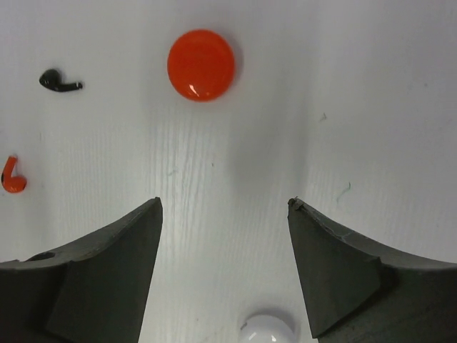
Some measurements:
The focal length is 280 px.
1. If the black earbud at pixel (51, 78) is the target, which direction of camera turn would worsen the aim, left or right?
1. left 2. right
2.
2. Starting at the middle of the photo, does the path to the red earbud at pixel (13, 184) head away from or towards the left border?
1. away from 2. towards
2.
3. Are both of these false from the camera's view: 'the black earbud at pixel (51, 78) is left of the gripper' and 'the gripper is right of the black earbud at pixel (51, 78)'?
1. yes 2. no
2.
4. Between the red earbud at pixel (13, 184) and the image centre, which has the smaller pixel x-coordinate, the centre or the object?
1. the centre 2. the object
2.
